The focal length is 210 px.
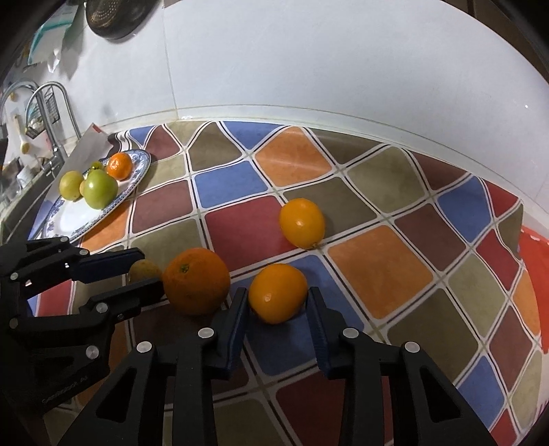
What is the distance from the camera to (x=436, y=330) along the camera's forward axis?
0.351 ft

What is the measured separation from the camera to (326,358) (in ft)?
0.227

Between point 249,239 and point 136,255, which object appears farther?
point 249,239

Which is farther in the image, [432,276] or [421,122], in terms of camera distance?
[421,122]

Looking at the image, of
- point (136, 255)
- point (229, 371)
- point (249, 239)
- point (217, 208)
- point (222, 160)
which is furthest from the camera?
point (222, 160)

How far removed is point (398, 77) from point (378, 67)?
0.023 metres

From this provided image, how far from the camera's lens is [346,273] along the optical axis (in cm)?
14.2

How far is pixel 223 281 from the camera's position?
0.116 meters

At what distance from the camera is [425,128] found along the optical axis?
0.564 feet

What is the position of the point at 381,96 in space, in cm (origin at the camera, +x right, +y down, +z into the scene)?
(11.0, -14.9, 17.0)

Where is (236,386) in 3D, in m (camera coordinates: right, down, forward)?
(-0.023, 0.084, 0.095)

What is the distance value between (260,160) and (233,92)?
0.341 feet

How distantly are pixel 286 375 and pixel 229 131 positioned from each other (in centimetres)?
25.1

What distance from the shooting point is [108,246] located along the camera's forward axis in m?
0.160

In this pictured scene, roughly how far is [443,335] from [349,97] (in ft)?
0.788

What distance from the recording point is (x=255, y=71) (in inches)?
7.63

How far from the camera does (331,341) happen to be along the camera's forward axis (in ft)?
0.245
